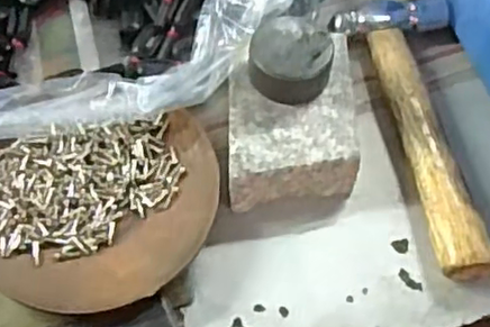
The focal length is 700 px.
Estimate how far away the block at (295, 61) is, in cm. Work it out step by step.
Endpoints: (288, 15), (288, 106)
Actual size: about 4.2 cm
Apparent size = 106 - 15 = 91 px
Depth = focal length * actual size / apparent size = 700 * 4.2 / 91 = 32.3 cm
